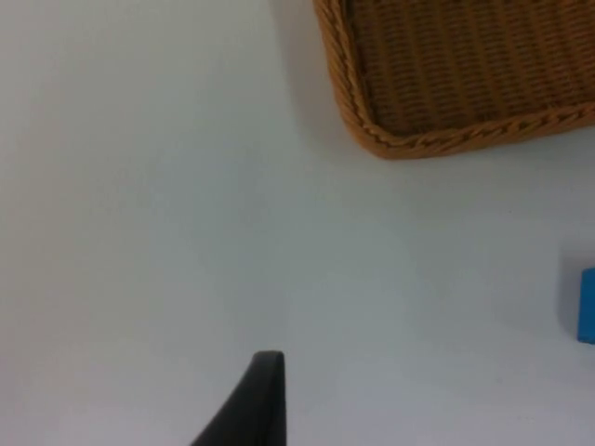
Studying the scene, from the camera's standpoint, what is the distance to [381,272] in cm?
38.3

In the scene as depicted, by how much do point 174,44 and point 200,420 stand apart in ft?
0.858

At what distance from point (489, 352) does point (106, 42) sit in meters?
0.341

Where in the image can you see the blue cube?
(586, 307)

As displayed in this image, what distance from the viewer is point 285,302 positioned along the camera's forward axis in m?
0.373

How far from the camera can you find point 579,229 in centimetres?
40.3

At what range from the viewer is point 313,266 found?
381 millimetres

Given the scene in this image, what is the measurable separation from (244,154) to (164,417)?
17.9 cm

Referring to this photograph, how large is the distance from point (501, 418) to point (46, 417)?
0.280m

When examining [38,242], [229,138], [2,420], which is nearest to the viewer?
[2,420]

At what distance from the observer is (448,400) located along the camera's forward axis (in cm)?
36.5

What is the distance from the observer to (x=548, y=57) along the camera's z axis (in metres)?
0.424

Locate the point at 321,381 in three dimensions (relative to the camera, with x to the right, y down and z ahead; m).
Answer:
(0.013, 0.094, 0.362)

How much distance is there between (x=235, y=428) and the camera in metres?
0.084

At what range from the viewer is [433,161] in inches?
16.03

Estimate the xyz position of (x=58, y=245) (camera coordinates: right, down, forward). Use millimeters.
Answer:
(-157, 8, 370)

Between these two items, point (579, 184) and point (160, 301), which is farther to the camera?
point (579, 184)
